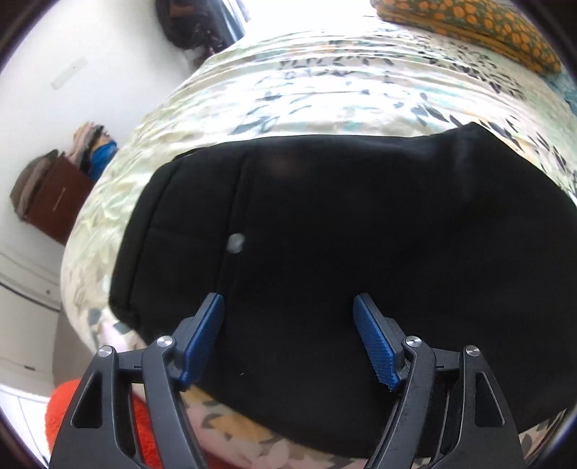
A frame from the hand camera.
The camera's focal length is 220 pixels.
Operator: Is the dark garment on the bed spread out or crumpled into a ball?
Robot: Spread out mostly flat
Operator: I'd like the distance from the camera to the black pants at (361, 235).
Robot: 11.3cm, roughly.
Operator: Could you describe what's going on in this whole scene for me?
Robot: A black garment is laid out on a bed covered with a pale patterned sheet, and a gripper with two blue-tipped fingers hovers over it. A patterned orange and dark cushion or cloth sits at the far edge of the bed. Off to the left, against a white wall, there's a brown container with cloth-like items in it.
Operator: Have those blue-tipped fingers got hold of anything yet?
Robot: No, they're open and not gripping anything
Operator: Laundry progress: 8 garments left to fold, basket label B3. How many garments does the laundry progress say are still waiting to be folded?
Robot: 8 garments
